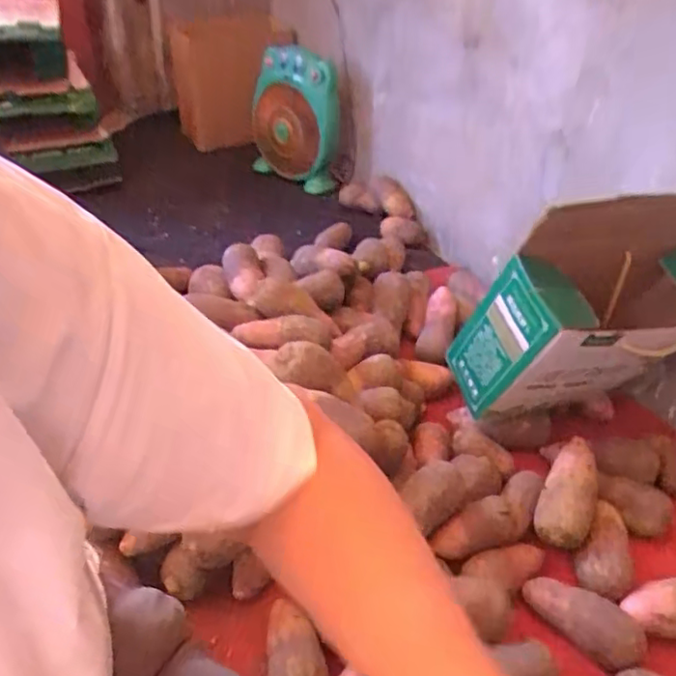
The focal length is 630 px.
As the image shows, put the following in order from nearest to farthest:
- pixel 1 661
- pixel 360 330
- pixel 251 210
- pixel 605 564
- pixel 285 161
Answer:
pixel 1 661 → pixel 605 564 → pixel 360 330 → pixel 285 161 → pixel 251 210

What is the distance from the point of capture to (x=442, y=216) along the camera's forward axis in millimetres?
1434

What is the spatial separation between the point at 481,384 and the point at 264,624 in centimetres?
45.5

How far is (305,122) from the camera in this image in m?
1.424

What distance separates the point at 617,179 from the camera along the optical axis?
118.7cm

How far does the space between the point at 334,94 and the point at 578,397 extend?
820mm

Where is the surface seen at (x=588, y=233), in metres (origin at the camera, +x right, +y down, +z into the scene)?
(0.331, -0.139, 0.826)

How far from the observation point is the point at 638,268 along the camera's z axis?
927 mm

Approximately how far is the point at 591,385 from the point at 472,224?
0.537 m

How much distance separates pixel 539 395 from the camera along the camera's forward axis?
35.79 inches

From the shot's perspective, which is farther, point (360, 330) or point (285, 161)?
point (285, 161)

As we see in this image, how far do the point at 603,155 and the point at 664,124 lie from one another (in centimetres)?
11.3

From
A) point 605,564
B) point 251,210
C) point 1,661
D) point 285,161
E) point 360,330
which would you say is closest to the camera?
point 1,661

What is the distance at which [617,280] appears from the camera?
95.3 cm

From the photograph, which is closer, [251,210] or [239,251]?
[239,251]

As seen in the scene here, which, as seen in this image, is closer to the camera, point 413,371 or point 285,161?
point 413,371

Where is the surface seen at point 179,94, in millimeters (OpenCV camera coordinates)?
(-419, -644, 1650)

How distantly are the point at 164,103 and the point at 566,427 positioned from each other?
4.330 ft

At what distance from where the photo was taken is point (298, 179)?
156.3 centimetres

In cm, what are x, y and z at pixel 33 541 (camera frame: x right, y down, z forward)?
(-10.7, 7.1, 21.9)

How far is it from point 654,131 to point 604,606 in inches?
30.63

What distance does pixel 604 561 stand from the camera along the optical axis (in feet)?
2.758

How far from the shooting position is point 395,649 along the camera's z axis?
248mm
